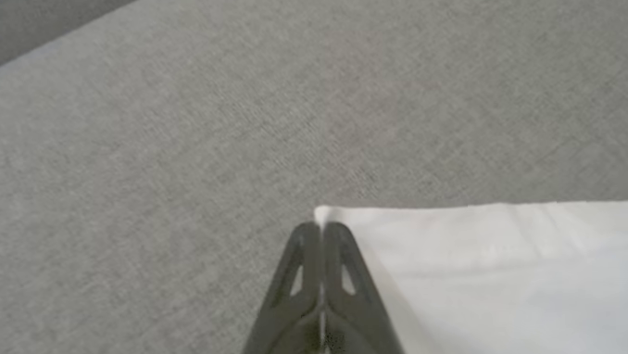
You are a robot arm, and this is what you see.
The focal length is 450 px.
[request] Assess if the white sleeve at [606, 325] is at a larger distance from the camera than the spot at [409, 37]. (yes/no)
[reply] no
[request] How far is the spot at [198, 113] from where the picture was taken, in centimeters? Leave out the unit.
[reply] 17
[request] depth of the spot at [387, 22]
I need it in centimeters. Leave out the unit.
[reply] 18
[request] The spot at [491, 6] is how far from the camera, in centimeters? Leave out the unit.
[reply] 19
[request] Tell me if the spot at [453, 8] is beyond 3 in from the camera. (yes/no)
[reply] yes
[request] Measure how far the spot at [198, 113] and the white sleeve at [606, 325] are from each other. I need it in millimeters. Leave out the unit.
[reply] 144
